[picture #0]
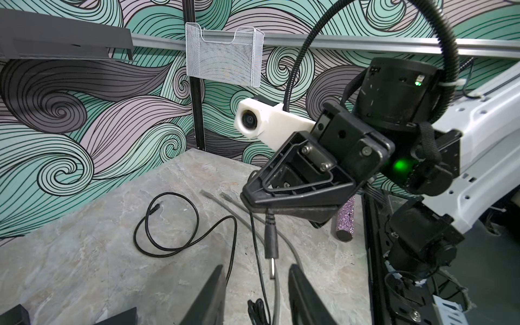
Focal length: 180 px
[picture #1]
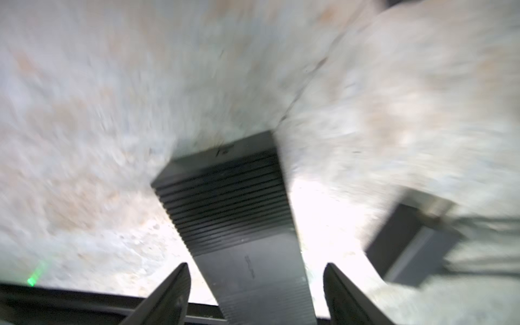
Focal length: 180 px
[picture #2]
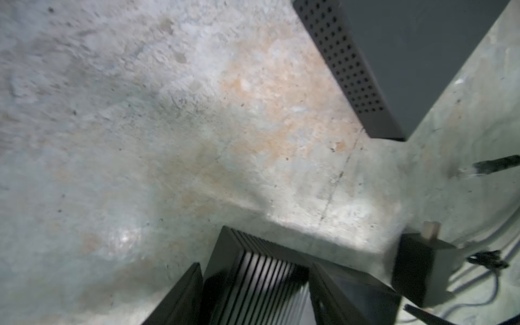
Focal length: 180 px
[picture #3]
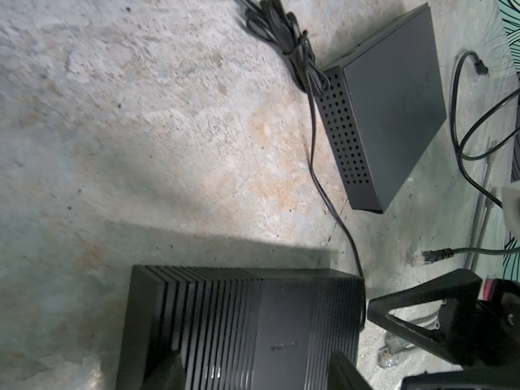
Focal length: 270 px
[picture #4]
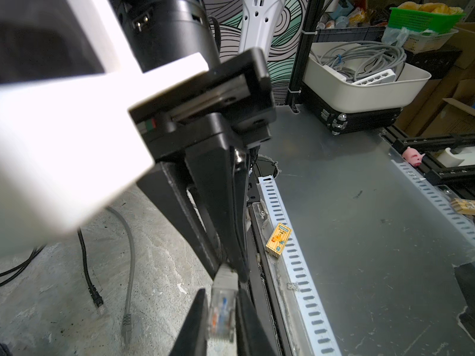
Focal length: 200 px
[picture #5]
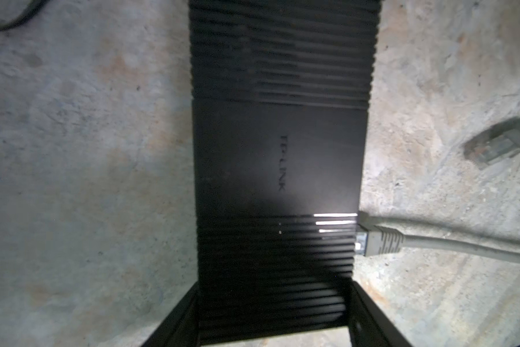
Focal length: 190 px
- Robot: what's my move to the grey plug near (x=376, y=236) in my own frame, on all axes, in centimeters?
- 5.2 cm right; 2.1 cm up; 1.1 cm forward
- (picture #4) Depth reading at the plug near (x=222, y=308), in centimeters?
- 8.7 cm
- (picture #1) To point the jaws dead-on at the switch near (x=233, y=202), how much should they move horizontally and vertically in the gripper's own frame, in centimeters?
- 1.1 cm left; 2.8 cm up
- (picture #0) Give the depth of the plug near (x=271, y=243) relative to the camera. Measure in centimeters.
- 10.6 cm
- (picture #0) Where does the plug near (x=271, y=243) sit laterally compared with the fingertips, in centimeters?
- 1.0 cm right
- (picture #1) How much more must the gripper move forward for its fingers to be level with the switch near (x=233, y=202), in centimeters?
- 1.8 cm
